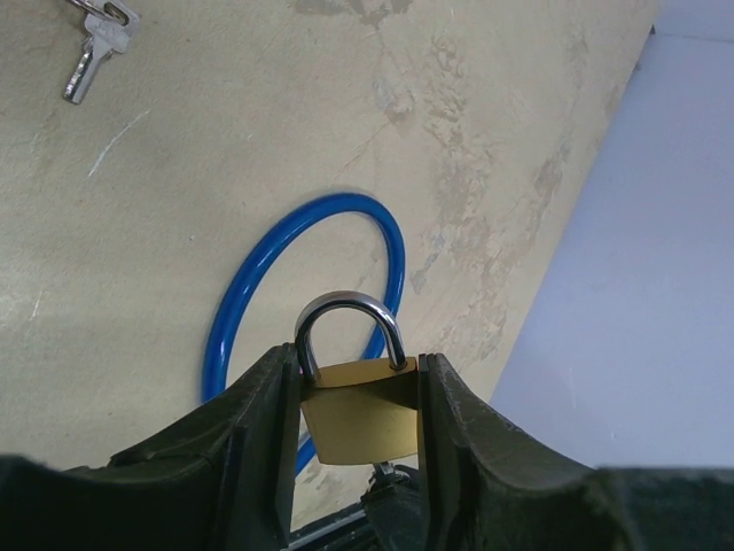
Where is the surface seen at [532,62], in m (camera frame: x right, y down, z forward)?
(0.154, -0.198, 0.450)

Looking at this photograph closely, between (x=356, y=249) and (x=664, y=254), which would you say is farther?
(x=664, y=254)

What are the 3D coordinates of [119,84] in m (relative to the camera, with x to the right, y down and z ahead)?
(-0.097, -0.075, 0.197)

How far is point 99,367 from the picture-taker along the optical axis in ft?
0.776

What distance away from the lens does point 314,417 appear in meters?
0.147

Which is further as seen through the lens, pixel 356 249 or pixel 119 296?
pixel 356 249

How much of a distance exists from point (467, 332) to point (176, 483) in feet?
1.771

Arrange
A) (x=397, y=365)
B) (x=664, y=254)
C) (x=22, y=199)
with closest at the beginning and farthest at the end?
1. (x=397, y=365)
2. (x=22, y=199)
3. (x=664, y=254)

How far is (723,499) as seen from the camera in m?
0.031

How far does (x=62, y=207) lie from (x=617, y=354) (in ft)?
2.309

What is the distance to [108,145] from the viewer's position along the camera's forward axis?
203mm

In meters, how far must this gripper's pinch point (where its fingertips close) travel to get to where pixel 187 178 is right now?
0.139

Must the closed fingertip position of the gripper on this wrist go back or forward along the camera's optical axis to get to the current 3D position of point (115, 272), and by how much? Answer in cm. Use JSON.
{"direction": "forward", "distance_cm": 7.7}

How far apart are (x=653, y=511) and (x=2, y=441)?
260 mm

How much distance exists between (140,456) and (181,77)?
0.186 metres

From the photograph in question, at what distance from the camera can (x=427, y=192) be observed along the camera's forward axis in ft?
1.297

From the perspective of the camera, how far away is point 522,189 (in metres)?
0.542

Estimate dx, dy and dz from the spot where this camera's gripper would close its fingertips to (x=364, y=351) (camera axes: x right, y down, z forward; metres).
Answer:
(-0.001, 0.038, 0.264)

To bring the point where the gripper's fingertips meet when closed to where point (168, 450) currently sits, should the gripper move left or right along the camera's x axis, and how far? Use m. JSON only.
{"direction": "left", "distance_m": 0.028}

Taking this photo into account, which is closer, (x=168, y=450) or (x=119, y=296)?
(x=168, y=450)

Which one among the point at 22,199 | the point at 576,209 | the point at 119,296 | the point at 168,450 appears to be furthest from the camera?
the point at 576,209

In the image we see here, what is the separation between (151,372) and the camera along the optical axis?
260mm

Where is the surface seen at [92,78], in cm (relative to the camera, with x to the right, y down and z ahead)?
(-10.3, -7.4, 18.9)

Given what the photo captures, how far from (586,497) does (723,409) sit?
0.745 metres

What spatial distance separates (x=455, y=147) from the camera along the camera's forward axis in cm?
40.2

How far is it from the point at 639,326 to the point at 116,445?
2.195 feet

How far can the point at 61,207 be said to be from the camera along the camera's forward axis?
198 millimetres
